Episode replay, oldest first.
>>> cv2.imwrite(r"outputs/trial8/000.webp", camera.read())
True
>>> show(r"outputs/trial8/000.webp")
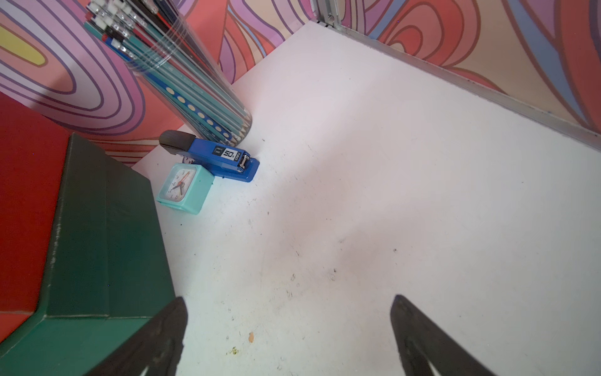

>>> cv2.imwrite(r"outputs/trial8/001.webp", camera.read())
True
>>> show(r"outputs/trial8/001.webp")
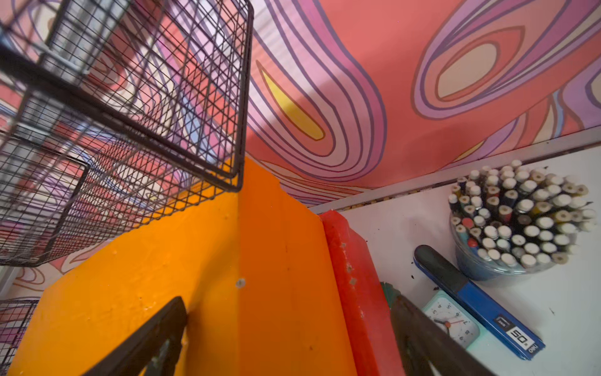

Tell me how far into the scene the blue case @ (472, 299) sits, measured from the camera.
0.263 m.
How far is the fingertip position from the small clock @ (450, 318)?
0.307 m.
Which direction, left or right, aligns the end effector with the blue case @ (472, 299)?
Right.
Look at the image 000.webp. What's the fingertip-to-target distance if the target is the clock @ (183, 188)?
0.246 m.
